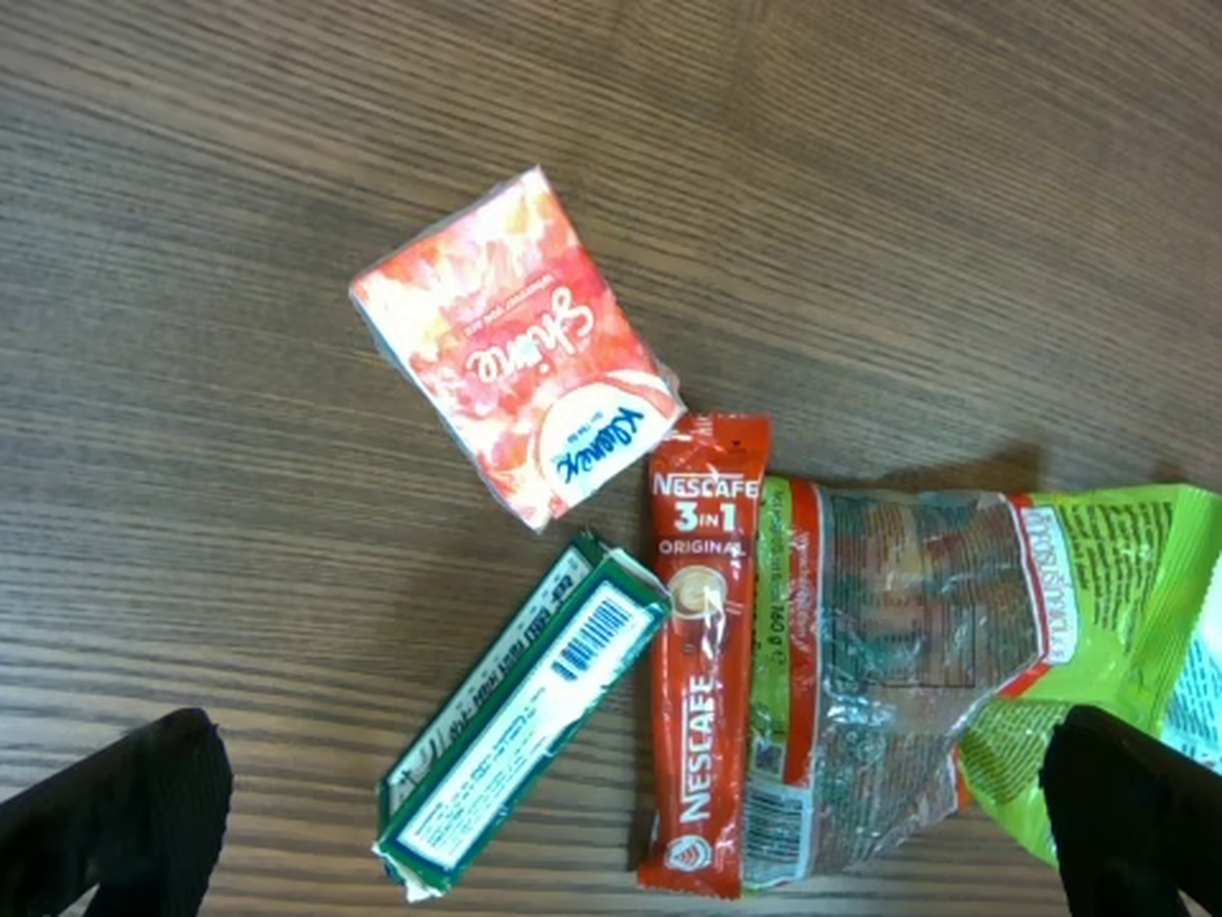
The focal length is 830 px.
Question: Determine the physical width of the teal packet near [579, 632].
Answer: Probably around 3.1 centimeters.

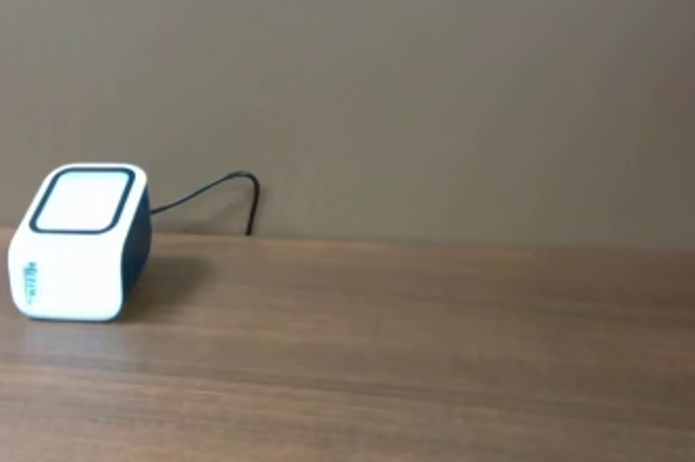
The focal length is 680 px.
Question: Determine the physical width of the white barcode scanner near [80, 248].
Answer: Probably around 10.3 centimeters.

